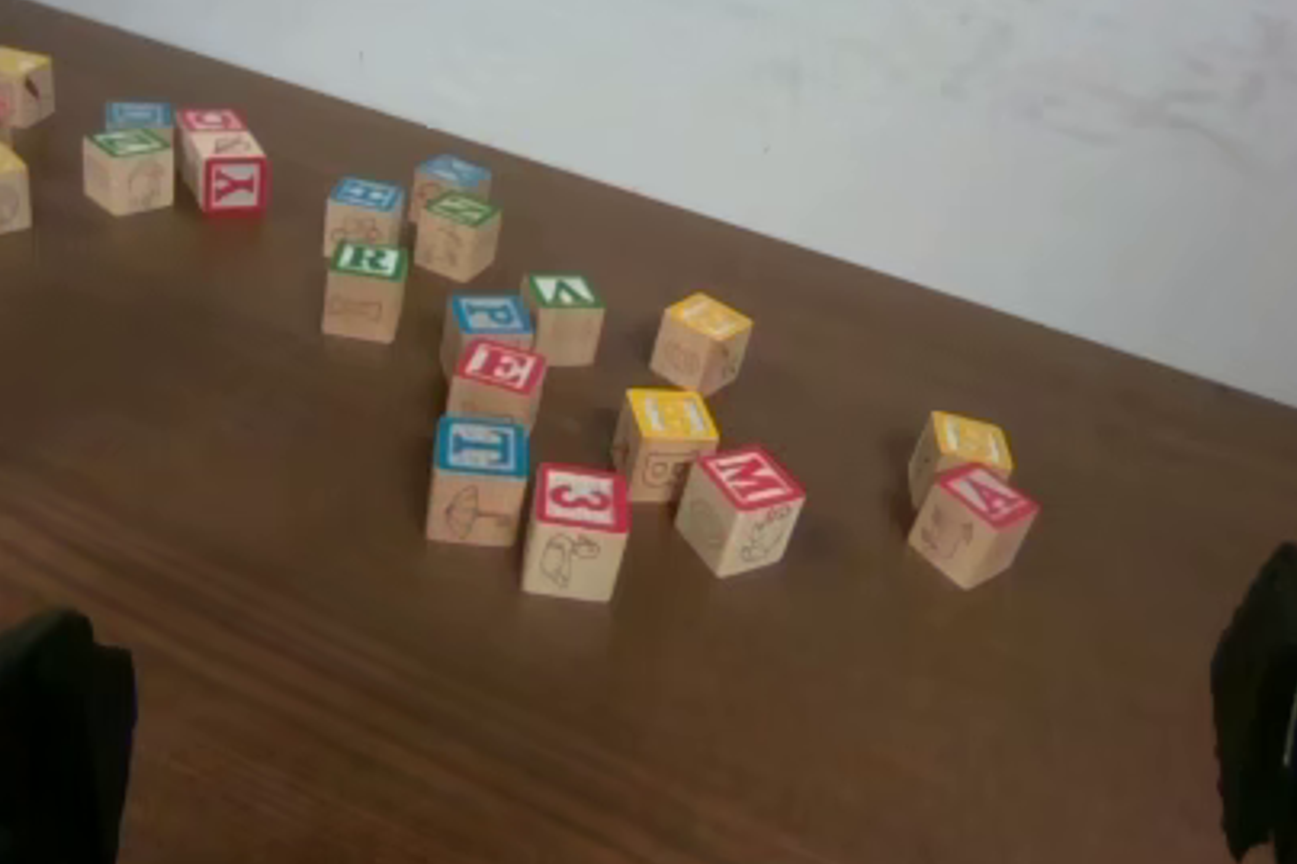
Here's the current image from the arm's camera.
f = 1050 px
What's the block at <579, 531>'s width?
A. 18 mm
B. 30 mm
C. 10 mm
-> B.
